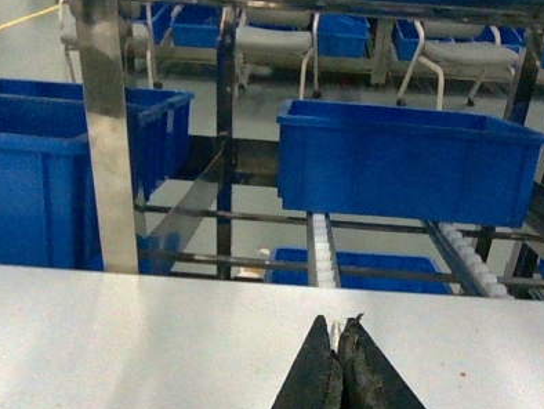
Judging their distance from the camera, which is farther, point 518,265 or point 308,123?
point 518,265

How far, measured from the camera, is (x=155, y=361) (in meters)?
0.483

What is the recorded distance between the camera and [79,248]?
66.4 centimetres

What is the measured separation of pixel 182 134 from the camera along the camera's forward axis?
1.225m

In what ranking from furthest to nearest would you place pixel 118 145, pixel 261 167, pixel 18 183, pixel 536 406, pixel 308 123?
pixel 261 167 > pixel 308 123 > pixel 18 183 > pixel 118 145 > pixel 536 406

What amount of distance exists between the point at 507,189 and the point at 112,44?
76.3cm

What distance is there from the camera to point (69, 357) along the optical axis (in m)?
0.482

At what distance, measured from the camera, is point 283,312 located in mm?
549

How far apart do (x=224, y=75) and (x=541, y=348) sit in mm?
895

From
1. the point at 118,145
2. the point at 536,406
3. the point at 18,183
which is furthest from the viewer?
the point at 18,183

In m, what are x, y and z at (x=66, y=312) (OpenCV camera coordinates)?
(-0.197, 0.105, 0.533)

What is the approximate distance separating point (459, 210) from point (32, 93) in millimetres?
990

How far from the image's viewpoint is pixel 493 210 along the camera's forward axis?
0.997m

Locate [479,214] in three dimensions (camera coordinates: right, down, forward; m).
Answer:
(0.381, 0.019, 1.000)

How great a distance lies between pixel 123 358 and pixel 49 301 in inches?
4.51

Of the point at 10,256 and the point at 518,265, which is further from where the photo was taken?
the point at 518,265

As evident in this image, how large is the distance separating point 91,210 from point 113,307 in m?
0.172

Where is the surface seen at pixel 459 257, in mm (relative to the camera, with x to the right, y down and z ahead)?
(295, 84, 861)

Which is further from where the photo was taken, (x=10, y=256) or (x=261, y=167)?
(x=261, y=167)

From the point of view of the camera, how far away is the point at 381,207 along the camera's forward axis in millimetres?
1003

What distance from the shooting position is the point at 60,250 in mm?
653

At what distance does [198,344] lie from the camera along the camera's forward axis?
50.4cm

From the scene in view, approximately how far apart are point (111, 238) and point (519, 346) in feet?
1.362
